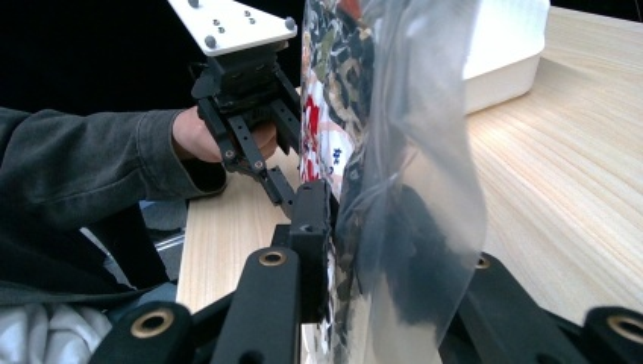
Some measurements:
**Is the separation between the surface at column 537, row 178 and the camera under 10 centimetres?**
no

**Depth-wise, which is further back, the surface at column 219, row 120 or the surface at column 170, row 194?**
the surface at column 170, row 194

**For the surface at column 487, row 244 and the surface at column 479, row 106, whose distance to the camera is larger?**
the surface at column 479, row 106

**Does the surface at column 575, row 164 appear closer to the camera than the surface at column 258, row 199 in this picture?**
yes

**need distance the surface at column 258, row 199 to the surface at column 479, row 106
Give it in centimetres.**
25.6 centimetres

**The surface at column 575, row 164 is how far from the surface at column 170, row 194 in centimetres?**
37.5 centimetres

